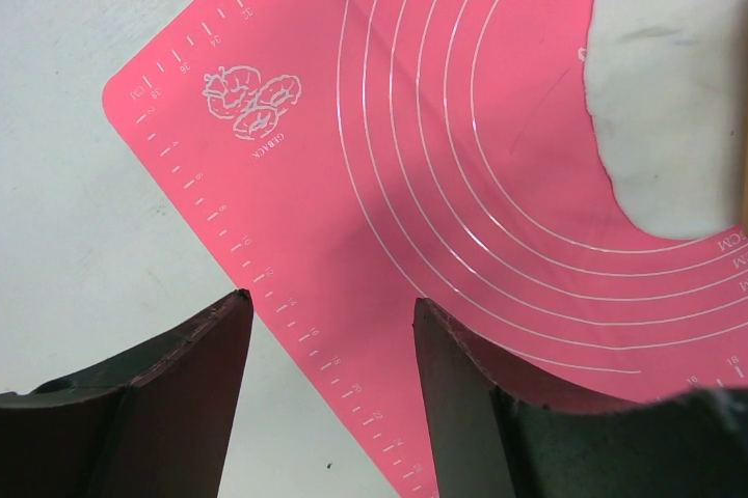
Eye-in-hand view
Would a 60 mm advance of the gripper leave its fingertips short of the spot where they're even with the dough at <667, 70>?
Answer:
Yes.
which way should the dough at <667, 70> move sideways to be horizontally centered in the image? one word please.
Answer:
left
